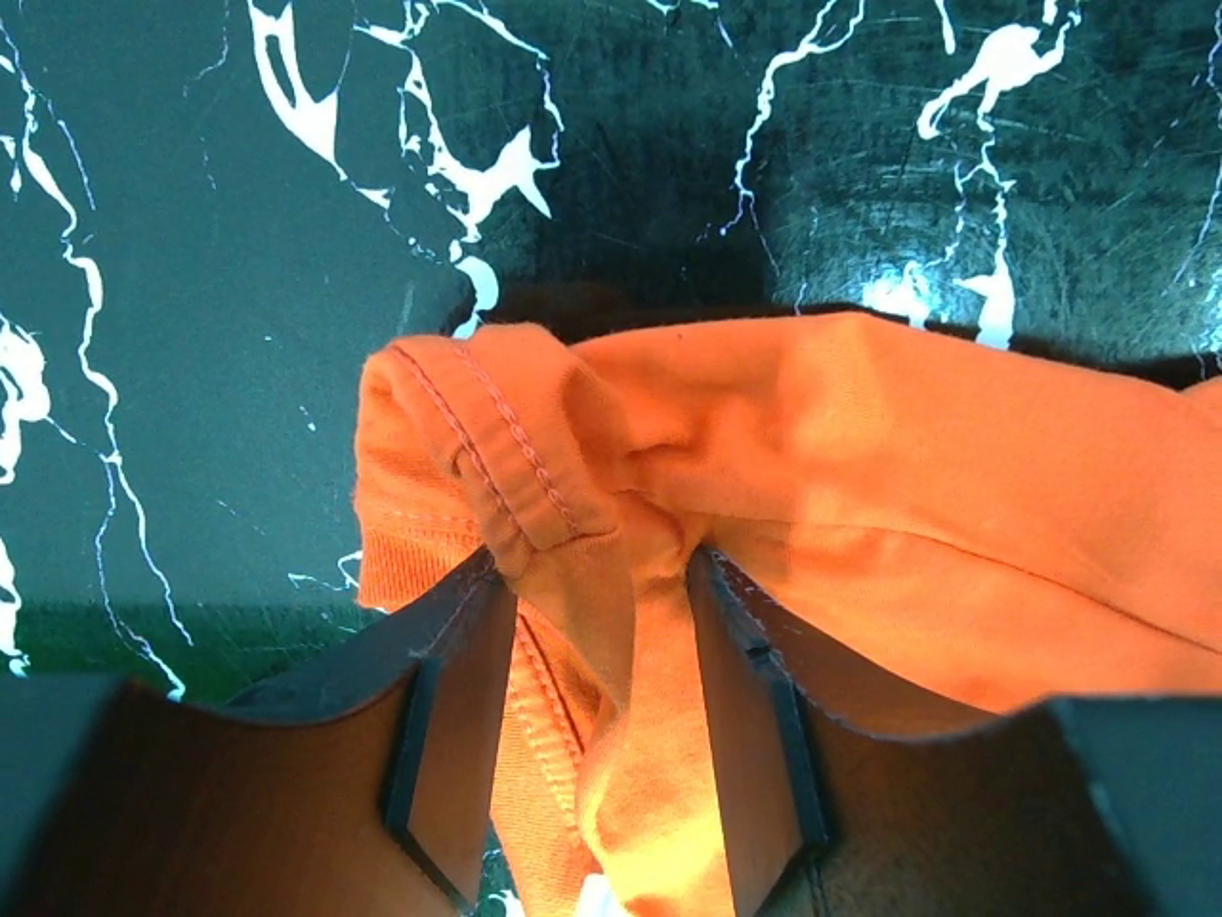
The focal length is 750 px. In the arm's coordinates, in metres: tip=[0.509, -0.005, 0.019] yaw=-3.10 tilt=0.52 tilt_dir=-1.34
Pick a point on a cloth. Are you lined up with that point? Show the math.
Cloth: at (995, 520)
Going straight down, the gripper lands at: (604, 562)
Error right in the picture ≈ 0.070 m
Error up in the picture ≈ 0.016 m
Picture right, in the arm's axes = (cos(yaw), sin(yaw)) = (cos(-3.10), sin(-3.10)) = (-0.999, -0.042)
Picture up, in the arm's axes = (-sin(yaw), cos(yaw)) = (0.042, -0.999)
Move = error right × picture right + error up × picture up = 0.070 × (-0.999, -0.042) + 0.016 × (0.042, -0.999) = (-0.069, -0.019) m
New position = tip + move = (0.509, -0.005) + (-0.069, -0.019) = (0.440, -0.024) m
Length of the move = √((-0.069)² + (-0.019)²) = 0.072 m
Lined up (within 0.02 m)? 0.072 ≥ 0.02, so no
